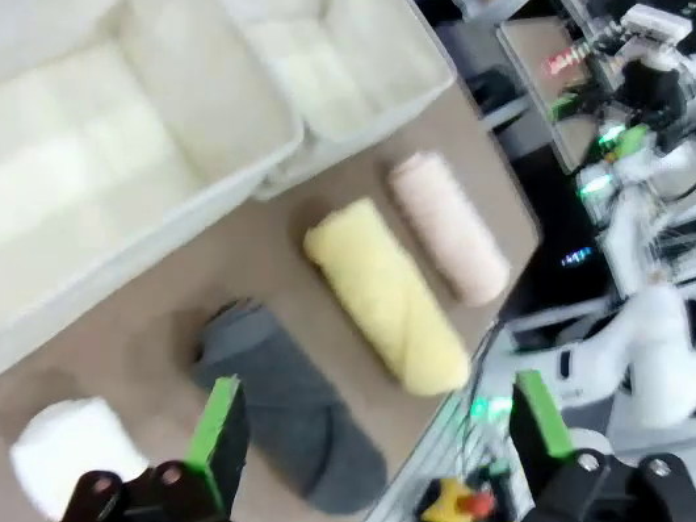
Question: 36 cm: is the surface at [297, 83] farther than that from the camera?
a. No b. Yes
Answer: b

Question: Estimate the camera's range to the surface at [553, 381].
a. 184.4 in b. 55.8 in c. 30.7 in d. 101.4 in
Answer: c

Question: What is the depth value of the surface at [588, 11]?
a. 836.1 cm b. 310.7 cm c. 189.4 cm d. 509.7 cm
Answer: b

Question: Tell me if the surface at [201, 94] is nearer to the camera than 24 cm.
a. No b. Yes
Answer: a

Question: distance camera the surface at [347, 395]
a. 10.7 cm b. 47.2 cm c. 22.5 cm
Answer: b

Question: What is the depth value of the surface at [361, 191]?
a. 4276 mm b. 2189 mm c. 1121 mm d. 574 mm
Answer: d

